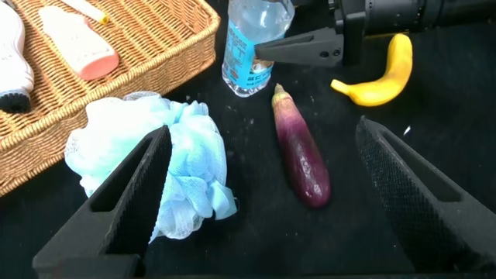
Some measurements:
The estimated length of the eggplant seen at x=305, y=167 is six inches.
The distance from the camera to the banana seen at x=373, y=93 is fourteen inches.
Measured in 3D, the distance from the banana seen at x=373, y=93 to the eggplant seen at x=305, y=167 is seven inches.
